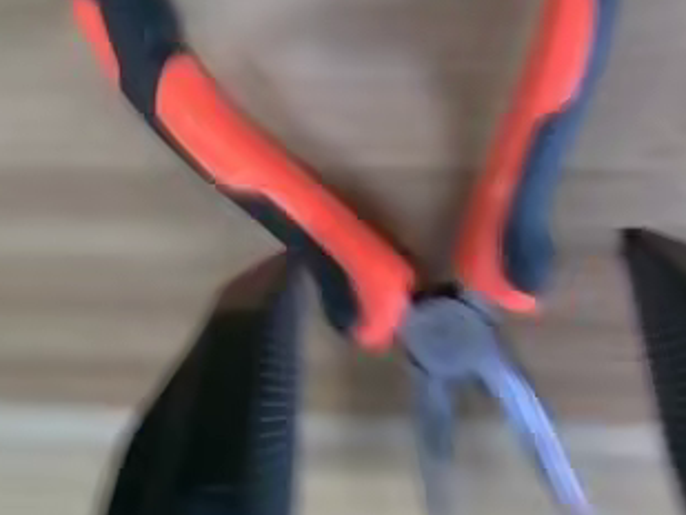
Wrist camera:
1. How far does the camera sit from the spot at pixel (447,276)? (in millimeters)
186 millimeters
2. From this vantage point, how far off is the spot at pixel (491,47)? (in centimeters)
17.1 centimeters
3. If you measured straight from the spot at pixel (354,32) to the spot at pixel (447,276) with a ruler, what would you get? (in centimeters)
5.4 centimeters
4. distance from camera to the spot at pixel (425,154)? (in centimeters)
17.9 centimeters
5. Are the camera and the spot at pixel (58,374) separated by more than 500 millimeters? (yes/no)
no
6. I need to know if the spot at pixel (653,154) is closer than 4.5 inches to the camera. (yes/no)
no
